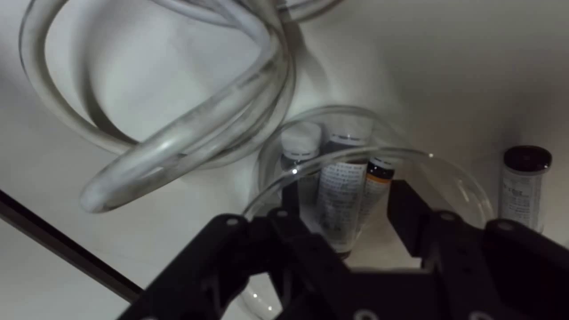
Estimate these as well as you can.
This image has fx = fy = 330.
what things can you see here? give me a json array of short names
["clear tubing", "clear round container", "small labelled bottles", "black gripper"]
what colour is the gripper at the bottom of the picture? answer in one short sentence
the gripper is black.
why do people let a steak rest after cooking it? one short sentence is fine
resting helps the meat hold on to its juices when you cut it.
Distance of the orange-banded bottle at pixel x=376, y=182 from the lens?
0.173 metres
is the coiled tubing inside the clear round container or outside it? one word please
outside
